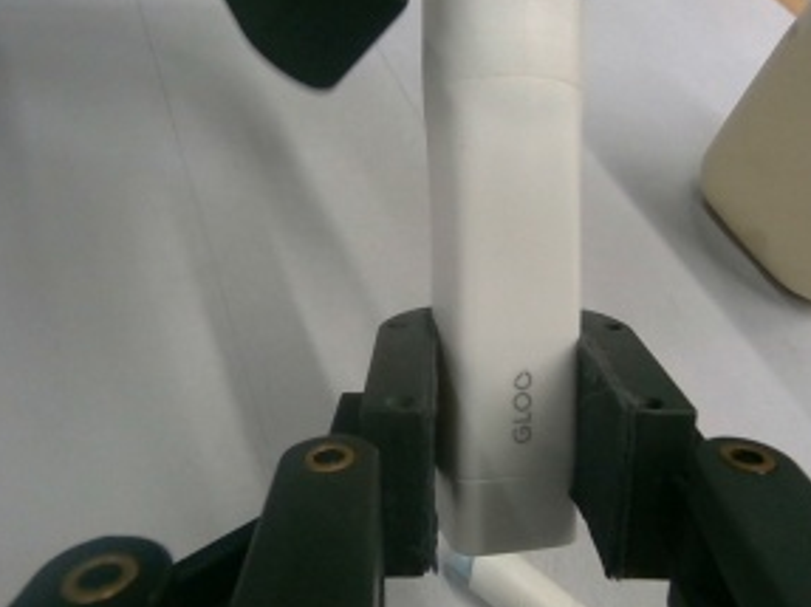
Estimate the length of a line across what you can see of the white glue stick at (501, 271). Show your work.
Actual size ≈ 1.9 cm
Edges: (433, 271), (580, 271)
Apparent size = 580 - 433 = 147 px
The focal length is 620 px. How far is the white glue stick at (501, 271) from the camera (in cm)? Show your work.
Distance from the camera = focal length × actual size / apparent size = 620 × 1.9 / 147 = 8.0 cm
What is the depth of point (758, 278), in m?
0.235
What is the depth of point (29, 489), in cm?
13.7
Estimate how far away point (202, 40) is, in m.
0.243
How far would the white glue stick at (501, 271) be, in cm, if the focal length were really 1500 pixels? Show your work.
Distance from the camera = focal length × actual size / apparent size = 1500 × 1.9 / 147 = 19.4 cm
